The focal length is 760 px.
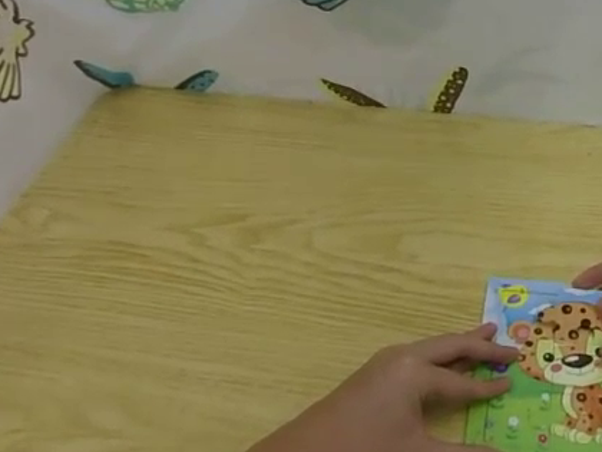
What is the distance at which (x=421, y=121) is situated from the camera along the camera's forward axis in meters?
0.71

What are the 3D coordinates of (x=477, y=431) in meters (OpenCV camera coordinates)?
(0.113, 0.145, 0.502)

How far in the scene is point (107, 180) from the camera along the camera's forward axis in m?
0.71

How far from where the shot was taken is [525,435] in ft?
1.62

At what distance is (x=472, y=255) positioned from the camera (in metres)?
0.59

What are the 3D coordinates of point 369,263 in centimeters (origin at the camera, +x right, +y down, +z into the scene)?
(5.3, 3.2, 60.6)

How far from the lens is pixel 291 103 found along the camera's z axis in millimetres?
748

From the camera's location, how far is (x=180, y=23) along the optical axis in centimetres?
70.3

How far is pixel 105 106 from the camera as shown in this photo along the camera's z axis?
785 mm

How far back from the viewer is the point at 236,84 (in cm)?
75.4

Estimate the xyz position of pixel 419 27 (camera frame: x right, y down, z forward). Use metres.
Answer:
(0.096, -0.186, 0.630)

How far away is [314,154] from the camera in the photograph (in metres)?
0.70
